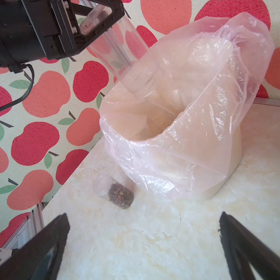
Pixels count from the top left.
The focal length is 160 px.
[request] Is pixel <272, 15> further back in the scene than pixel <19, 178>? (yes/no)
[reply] no
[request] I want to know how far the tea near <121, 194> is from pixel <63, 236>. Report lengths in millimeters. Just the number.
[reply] 369
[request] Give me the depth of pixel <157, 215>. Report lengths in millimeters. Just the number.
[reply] 420
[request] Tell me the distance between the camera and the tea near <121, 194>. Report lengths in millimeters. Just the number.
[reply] 451
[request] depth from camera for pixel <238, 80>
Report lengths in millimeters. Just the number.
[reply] 189
